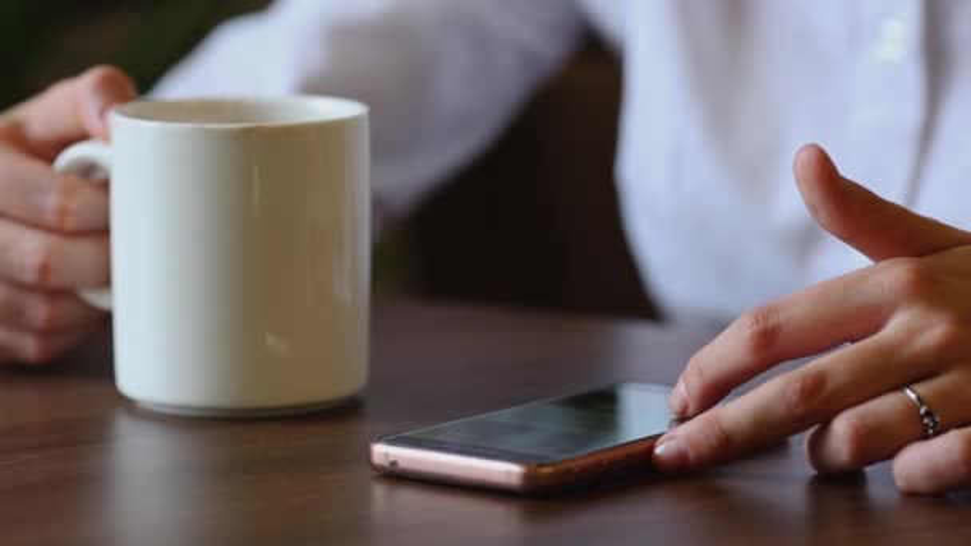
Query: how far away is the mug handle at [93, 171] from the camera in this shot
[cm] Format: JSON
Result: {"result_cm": 81.7}
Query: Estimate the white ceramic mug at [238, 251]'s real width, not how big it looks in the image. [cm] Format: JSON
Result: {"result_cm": 9.1}
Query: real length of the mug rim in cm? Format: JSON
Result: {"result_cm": 8.5}
